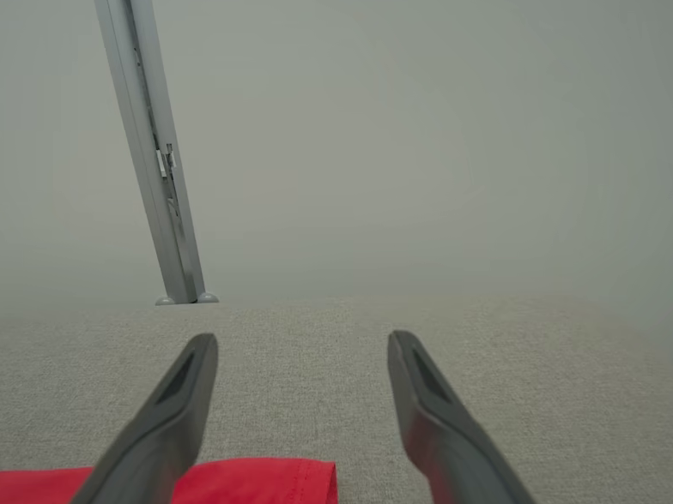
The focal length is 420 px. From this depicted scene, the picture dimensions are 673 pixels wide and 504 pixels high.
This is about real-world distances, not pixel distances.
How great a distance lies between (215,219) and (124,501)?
677 mm

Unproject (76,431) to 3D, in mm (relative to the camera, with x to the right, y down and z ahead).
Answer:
(-172, 118, 252)

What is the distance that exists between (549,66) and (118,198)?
662 millimetres

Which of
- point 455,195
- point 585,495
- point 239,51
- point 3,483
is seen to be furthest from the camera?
point 455,195

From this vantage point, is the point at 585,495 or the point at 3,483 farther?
the point at 585,495

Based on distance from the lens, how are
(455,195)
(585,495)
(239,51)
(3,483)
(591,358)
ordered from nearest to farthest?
(3,483) → (585,495) → (591,358) → (239,51) → (455,195)

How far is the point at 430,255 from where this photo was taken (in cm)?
73.1

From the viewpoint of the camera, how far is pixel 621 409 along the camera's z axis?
0.290 m

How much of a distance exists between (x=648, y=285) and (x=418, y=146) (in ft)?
1.530

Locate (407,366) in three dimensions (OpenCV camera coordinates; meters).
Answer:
(0.015, 0.025, 0.093)

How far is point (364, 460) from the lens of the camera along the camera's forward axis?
9.33 inches

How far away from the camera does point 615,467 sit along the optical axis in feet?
0.793

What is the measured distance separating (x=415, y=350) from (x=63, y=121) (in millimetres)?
717

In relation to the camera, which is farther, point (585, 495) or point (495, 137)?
point (495, 137)

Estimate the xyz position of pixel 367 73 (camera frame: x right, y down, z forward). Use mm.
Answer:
(41, -246, 631)

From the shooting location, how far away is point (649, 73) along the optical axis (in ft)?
2.091

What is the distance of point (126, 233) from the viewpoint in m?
0.696

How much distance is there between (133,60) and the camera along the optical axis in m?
0.613

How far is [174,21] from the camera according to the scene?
60.0cm

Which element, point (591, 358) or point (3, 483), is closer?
point (3, 483)

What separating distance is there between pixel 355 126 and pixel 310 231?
17.4 cm

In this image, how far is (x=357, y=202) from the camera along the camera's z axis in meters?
0.696

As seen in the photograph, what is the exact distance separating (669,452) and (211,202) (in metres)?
0.632
